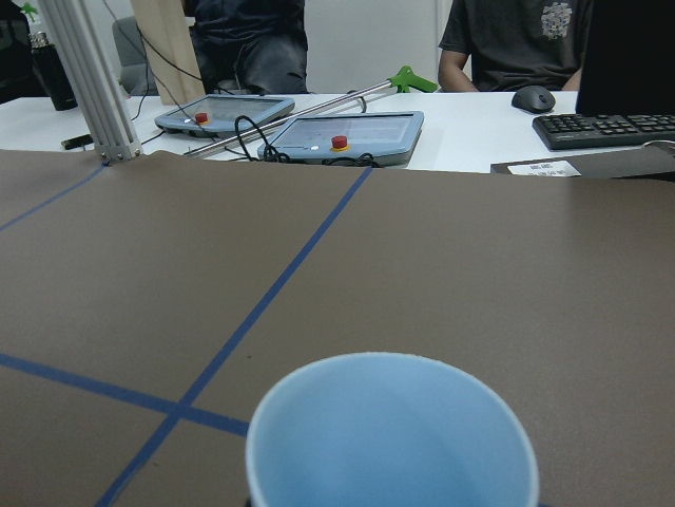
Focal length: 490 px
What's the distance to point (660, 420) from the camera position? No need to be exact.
28 centimeters

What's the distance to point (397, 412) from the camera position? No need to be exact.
16 centimeters

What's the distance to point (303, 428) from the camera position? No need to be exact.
15 centimeters

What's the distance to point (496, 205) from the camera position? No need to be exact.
50 centimeters

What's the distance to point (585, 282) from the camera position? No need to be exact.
39 centimeters

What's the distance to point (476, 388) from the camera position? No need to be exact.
15 centimeters

